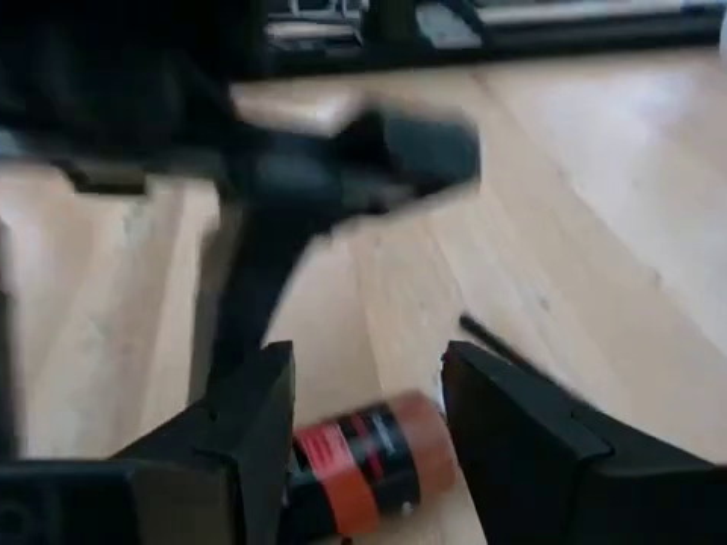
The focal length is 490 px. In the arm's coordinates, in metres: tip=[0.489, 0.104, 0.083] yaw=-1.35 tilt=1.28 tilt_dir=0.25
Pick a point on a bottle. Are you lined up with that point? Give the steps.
Bottle: at (370, 456)
Where the gripper would land if it went straight down: (368, 470)
Error right in the picture ≈ 0.001 m
Error up in the picture ≈ 0.004 m
Picture right, in the arm's axes = (cos(yaw), sin(yaw)) = (cos(-1.35), sin(-1.35)) = (0.219, -0.976)
Picture up, in the arm's axes = (-sin(yaw), cos(yaw)) = (0.976, 0.219)
Move = error right · picture right + error up · picture up = 0.001 · (0.219, -0.976) + 0.004 · (0.976, 0.219) = (0.004, 0.000) m
Goal = tip + move = (0.489, 0.104) + (0.004, 0.000) = (0.493, 0.104) m
Length of the move = √(0.004² + 0.000²) = 0.004 m
Lined up (within 0.02 m)? 0.004 < 0.02, so yes
